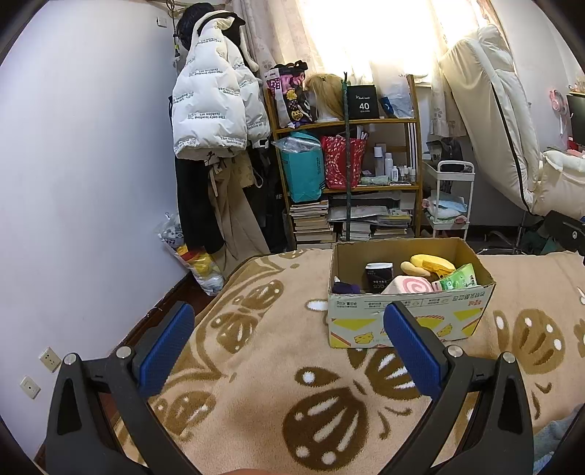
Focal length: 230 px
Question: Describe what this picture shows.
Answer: A bedroom with an open box of assorted items on a bed with a tan and brown patterned cover, a cluttered wooden shelf and hanging jackets behind it, and gripper fingers with blue pads in the foreground.

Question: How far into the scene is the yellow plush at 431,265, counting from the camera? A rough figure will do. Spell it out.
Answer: Twenty-nine centimetres

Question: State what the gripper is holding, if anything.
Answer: nothing

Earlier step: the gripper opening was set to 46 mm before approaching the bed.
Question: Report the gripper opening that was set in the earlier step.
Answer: 46 mm

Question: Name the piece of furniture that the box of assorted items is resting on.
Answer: the bed

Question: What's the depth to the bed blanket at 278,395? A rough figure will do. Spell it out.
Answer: Twenty-five centimetres

